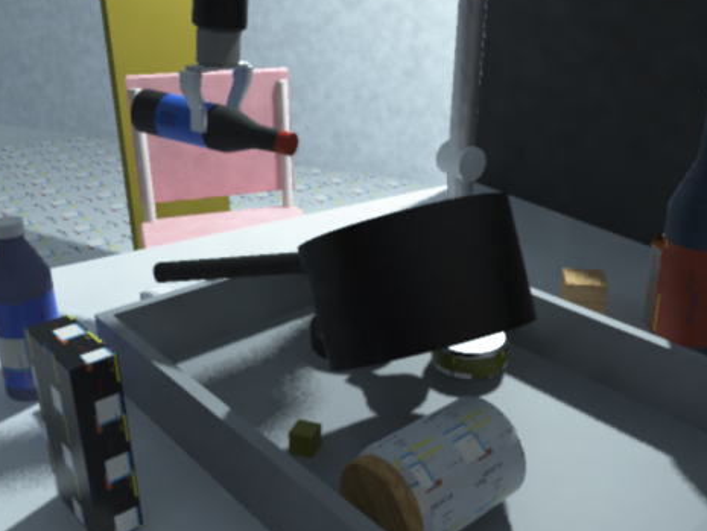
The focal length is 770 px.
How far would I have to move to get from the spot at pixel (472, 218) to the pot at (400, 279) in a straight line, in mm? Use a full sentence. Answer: The 3D distance between the spot at pixel (472, 218) and the pot at (400, 279) comes to 78 mm.
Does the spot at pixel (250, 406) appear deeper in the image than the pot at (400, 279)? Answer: yes
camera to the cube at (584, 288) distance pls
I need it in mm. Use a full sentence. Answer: Judging by eye, the cube at (584, 288) is 936 mm from the camera.
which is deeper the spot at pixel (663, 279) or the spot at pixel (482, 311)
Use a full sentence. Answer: Between the spot at pixel (663, 279) and the spot at pixel (482, 311), the greater distance from the camera belongs to the spot at pixel (663, 279).
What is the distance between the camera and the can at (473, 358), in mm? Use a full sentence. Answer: The can at (473, 358) has a depth from the camera of 809 mm.
